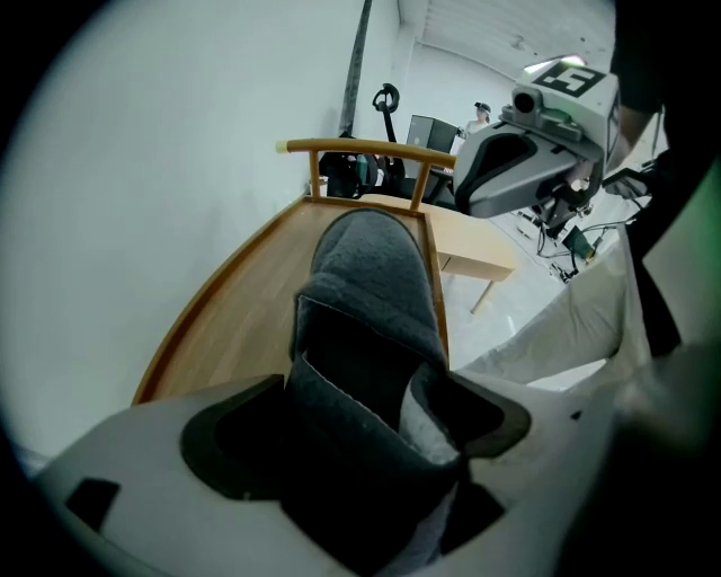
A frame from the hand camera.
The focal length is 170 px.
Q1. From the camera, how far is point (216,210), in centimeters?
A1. 29.6 centimeters

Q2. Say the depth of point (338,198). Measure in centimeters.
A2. 36.2 centimeters

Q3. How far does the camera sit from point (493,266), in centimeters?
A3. 69.0 centimeters

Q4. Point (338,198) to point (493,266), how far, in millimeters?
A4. 765 millimeters

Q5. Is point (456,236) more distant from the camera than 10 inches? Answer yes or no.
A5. yes

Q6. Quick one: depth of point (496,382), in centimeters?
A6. 7.1 centimeters

